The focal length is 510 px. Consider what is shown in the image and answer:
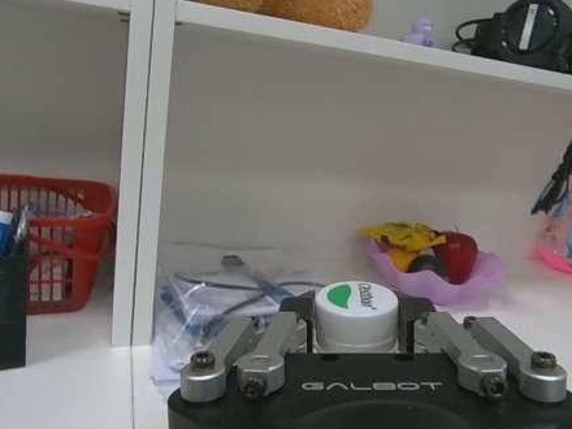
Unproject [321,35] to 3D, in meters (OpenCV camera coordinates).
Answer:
(0.036, -0.179, 0.500)

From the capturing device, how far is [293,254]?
0.813 m

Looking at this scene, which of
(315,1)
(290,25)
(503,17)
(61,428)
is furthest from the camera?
(503,17)

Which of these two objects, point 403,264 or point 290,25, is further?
point 403,264

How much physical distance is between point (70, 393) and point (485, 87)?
0.749 metres

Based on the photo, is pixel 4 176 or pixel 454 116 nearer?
pixel 4 176

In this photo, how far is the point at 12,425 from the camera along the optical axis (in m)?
0.417

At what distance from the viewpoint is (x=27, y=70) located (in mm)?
649

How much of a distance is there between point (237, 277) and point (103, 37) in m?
0.351

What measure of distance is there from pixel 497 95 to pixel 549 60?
0.779 feet

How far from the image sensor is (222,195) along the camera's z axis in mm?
772

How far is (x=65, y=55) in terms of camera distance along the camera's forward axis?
655mm

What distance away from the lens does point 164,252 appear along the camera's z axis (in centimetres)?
72.6

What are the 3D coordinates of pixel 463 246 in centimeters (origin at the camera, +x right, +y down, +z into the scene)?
(27.7, 5.0, 77.7)

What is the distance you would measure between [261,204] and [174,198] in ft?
0.428

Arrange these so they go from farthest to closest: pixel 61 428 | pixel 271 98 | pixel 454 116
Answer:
1. pixel 454 116
2. pixel 271 98
3. pixel 61 428

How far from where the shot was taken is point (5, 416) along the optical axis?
16.78 inches

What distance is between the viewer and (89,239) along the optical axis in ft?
1.858

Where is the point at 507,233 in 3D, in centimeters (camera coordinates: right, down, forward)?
(42.9, 3.7, 95.4)

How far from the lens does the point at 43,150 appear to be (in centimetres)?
68.4

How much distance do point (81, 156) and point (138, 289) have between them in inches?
10.31

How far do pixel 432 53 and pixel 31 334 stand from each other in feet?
1.684

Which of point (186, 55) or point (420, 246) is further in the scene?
point (420, 246)
